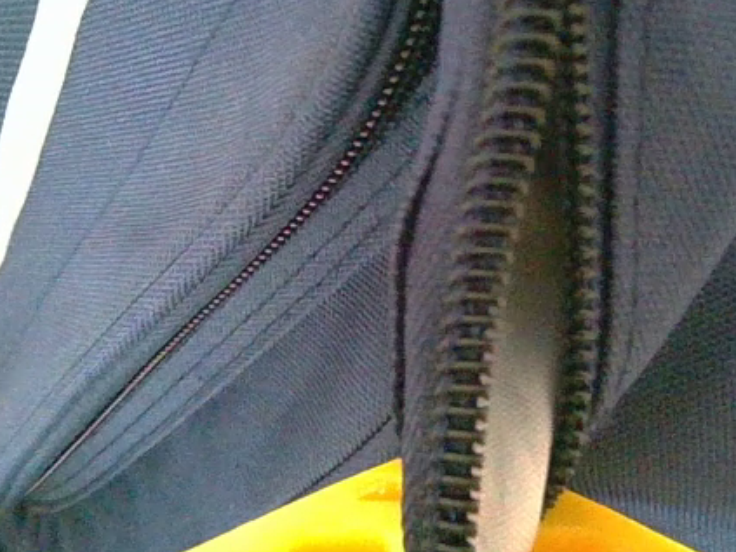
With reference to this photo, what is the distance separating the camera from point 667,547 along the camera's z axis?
66 mm

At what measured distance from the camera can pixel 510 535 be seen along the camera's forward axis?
67mm

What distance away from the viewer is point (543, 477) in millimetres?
70

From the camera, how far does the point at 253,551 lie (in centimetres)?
7.1

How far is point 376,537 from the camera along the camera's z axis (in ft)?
0.241

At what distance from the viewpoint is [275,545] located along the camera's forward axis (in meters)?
0.072

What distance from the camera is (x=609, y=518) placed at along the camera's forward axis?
0.073m

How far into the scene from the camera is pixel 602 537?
70 mm
